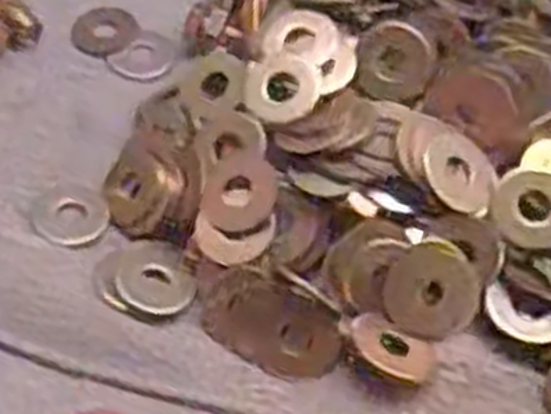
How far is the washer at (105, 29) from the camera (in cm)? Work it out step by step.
Opposite edges: (70, 31), (140, 31)
True span ≈ 2.2 cm
Span in the image = 140 - 70 = 70 px
Focal length ≈ 1090 px
Depth = focal length * true span / span in the image = 1090 * 2.2 / 70 = 34.3 cm
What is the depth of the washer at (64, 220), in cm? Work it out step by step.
Opposite edges: (28, 216), (110, 216)
True span ≈ 2.3 cm
Span in the image = 110 - 28 = 82 px
Depth = focal length * true span / span in the image = 1090 * 2.3 / 82 = 30.6 cm
